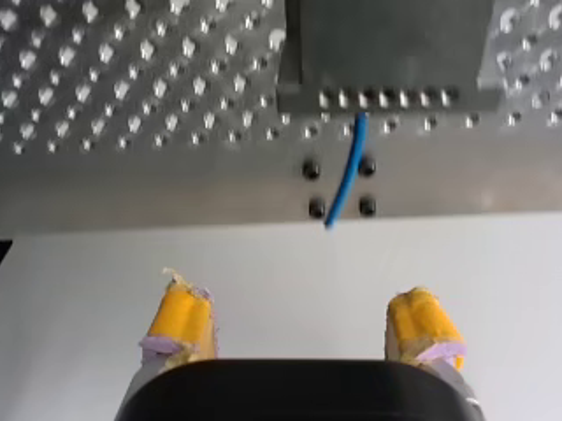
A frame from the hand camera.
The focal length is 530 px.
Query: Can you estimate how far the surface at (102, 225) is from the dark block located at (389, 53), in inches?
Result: 10.1
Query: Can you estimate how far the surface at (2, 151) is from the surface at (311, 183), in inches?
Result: 6.8
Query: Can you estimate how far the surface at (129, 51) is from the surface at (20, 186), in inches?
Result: 4.8
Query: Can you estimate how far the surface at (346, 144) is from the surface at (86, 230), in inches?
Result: 6.9
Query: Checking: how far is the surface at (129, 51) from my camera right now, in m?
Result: 0.251
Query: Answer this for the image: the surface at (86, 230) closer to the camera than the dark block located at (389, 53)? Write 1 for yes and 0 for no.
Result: 0
